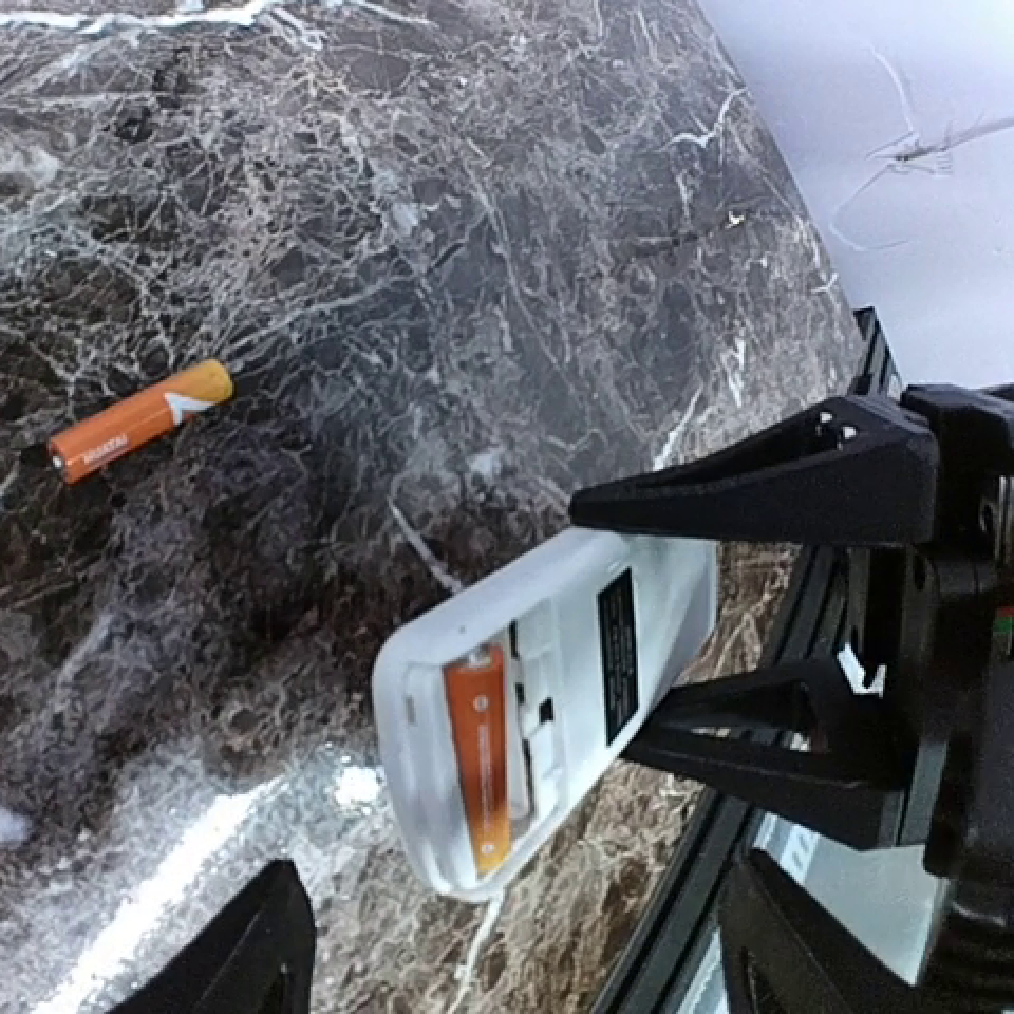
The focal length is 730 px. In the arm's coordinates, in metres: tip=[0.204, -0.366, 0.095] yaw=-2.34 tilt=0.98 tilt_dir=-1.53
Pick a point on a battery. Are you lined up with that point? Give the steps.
Battery: at (151, 412)
Where the gripper would land if it went straight down: (400, 859)
Offset right in the image: about -0.033 m
Offset up in the image: about 0.083 m
Image right, in the arm's axes = (cos(yaw), sin(yaw)) = (cos(-2.34), sin(-2.34)) = (-0.696, -0.718)
Image up, in the arm's axes = (-sin(yaw), cos(yaw)) = (0.718, -0.696)
Move = offset right * image right + offset up * image up = -0.033 * (-0.696, -0.718) + 0.083 * (0.718, -0.696) = (0.083, -0.034) m
Goal = tip + move = (0.204, -0.366) + (0.083, -0.034) = (0.287, -0.400) m
Distance to move = sqrt(0.083^2 + (-0.034)^2) = 0.090 m
Lined up (within 0.02 m)? 0.090 >= 0.02, so no
